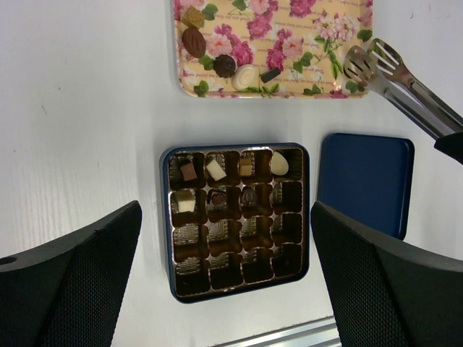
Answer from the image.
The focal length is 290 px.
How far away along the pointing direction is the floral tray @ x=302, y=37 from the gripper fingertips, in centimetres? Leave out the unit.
32.1
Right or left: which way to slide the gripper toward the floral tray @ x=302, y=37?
right
